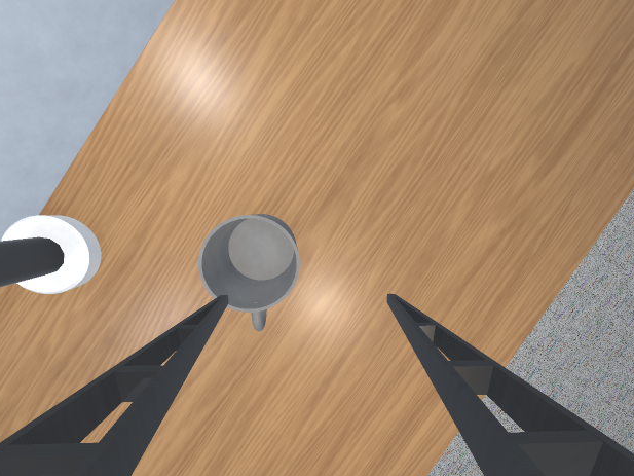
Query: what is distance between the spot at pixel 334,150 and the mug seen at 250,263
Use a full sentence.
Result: The segment joining the spot at pixel 334,150 and the mug seen at 250,263 has a length of 18.3 centimetres.
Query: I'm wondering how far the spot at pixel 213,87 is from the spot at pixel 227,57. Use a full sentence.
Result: In the real scene, the spot at pixel 227,57 and the spot at pixel 213,87 are separated by 4.0 centimetres, point to point.
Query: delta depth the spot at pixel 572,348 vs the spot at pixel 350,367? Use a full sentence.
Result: Measured from the camera, the spot at pixel 572,348 sits behind the spot at pixel 350,367 by 113.6 centimetres.
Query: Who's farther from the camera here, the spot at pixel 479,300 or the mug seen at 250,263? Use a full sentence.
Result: Looking at the spot at pixel 479,300 and the mug seen at 250,263, the one further back is the spot at pixel 479,300.
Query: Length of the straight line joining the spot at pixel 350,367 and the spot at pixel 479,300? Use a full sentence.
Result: A straight line from the spot at pixel 350,367 to the spot at pixel 479,300 would be 21.7 centimetres long.
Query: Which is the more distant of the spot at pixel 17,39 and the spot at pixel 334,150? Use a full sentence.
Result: Out of the spot at pixel 17,39 and the spot at pixel 334,150, the one further from the camera is the spot at pixel 17,39.
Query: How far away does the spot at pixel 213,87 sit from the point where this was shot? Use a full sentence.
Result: The range from the camera to the spot at pixel 213,87 is 28.0 centimetres.
